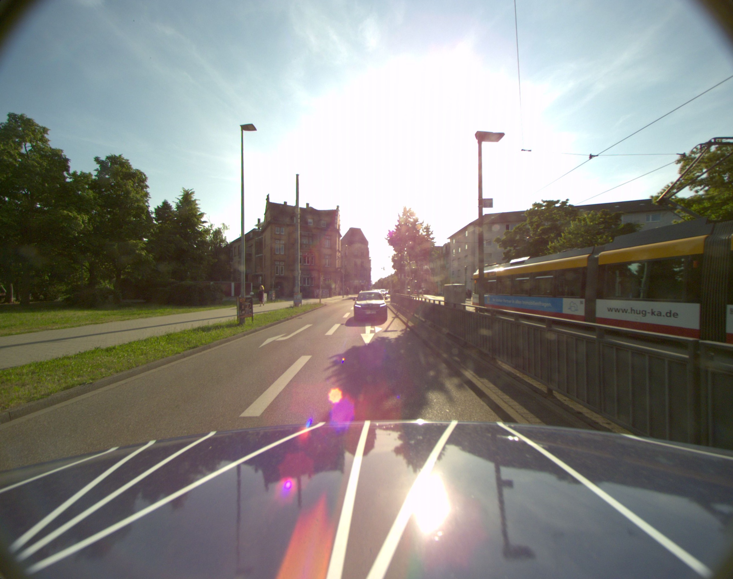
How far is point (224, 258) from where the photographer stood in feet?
174

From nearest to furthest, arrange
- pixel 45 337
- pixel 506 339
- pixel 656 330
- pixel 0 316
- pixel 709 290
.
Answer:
pixel 506 339 < pixel 709 290 < pixel 656 330 < pixel 45 337 < pixel 0 316

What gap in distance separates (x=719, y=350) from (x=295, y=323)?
47.4 feet

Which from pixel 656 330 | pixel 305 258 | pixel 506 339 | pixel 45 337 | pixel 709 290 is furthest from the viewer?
pixel 305 258

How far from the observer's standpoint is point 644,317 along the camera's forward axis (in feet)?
25.4

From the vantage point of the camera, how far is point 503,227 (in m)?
52.8

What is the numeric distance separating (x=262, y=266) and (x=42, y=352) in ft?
180

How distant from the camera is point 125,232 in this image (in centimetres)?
2078

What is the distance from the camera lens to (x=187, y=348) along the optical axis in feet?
23.8

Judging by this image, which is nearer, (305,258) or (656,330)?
(656,330)

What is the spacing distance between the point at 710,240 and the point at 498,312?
11608 millimetres

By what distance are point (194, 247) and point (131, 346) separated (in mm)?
24713

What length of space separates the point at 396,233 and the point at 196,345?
10987 millimetres

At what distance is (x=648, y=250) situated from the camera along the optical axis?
25.5 ft

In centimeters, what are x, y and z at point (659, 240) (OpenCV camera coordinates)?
(864, -154, 764)

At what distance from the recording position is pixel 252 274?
187 feet

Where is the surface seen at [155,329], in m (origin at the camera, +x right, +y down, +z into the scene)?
(-8.22, 1.45, 9.96)

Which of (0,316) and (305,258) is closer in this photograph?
(0,316)

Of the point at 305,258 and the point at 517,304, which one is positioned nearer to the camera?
the point at 517,304

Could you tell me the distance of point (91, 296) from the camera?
17213mm

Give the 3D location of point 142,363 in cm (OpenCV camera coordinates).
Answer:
(-512, 161, 584)

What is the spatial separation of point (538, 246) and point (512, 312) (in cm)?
1912

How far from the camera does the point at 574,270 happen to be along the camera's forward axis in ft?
34.7
